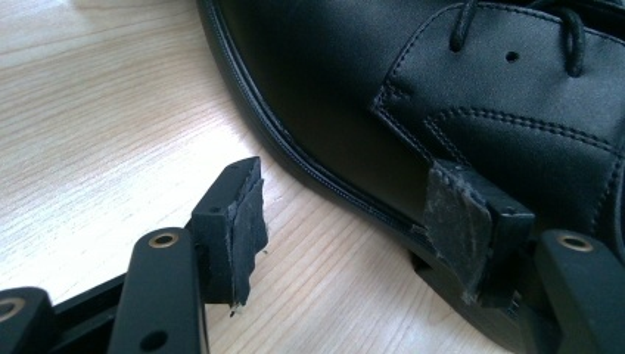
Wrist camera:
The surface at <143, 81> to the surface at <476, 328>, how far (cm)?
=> 20.2 centimeters
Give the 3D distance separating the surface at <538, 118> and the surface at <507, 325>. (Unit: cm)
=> 9.0 centimeters
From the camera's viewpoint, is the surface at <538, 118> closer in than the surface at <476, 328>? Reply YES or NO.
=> YES
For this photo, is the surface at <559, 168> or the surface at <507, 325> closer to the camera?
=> the surface at <559, 168>
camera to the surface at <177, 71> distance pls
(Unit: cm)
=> 15.4 centimeters
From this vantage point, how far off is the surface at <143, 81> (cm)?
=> 14.7 centimeters
